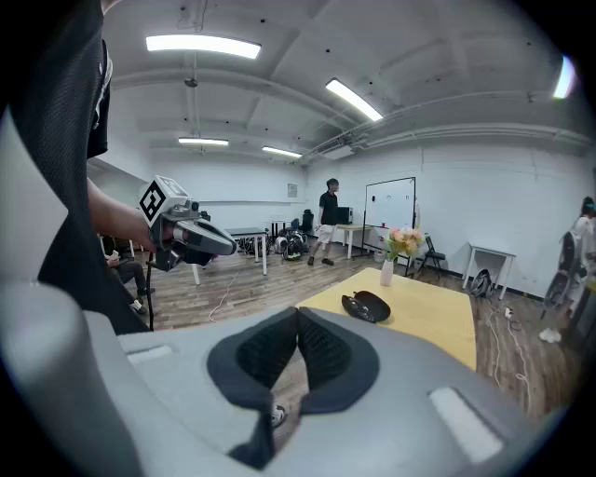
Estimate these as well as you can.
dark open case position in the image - (365, 306)
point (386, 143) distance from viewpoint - 274 cm
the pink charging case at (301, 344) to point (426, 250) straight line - not in view
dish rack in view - N
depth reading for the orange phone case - no orange phone case in this image
